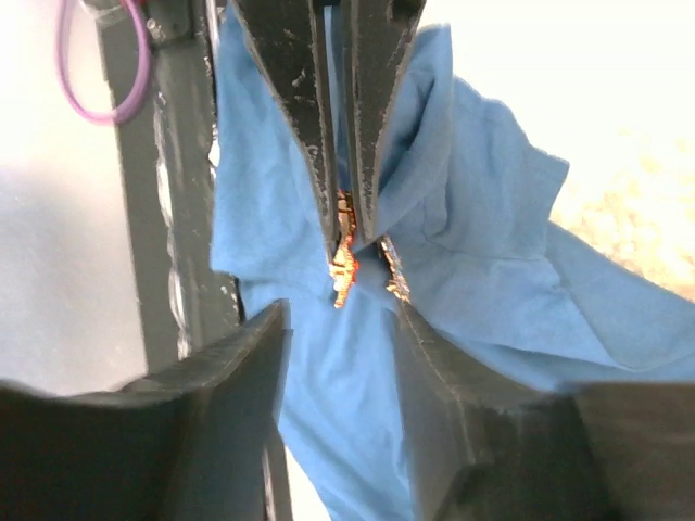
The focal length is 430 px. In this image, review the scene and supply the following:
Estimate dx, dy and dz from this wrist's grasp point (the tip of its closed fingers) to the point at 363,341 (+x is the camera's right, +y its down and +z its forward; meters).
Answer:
(0.012, 0.052, 0.211)

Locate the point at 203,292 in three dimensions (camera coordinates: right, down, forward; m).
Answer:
(-0.149, 0.034, 0.418)

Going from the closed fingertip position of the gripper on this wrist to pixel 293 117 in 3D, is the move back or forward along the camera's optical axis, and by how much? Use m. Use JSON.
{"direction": "back", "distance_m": 0.037}

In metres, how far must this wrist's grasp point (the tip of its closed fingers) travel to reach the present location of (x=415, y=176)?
0.087

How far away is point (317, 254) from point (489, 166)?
15.7 centimetres

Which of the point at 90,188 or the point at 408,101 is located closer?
the point at 408,101

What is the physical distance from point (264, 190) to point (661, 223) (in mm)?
312

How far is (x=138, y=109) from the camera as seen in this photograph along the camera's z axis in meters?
0.431

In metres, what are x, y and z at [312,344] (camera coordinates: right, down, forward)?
(-0.039, 0.077, 0.381)

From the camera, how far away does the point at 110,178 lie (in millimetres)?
447

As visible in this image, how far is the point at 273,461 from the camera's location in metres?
0.408

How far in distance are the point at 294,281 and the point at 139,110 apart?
0.245 metres

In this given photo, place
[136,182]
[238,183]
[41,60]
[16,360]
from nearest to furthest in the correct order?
[238,183]
[136,182]
[41,60]
[16,360]

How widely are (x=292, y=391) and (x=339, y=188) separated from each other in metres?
0.295

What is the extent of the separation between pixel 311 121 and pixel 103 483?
91mm

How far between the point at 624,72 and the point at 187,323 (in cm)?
43.0

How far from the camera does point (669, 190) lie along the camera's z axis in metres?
0.298

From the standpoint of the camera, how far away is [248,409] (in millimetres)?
103

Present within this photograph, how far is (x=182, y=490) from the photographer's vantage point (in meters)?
0.069

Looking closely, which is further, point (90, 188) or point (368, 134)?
point (90, 188)

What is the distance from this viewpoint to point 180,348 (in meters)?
0.428

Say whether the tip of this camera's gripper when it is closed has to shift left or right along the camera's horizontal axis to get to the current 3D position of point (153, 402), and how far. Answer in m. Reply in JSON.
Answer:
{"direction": "left", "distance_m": 0.024}

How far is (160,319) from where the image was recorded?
0.434 meters

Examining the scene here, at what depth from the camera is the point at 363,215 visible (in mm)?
140

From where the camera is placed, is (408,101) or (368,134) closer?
(368,134)

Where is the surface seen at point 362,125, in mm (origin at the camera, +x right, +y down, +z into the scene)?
(2, -36, 116)

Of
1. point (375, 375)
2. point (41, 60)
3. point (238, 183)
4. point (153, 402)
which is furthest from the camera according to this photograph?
point (41, 60)
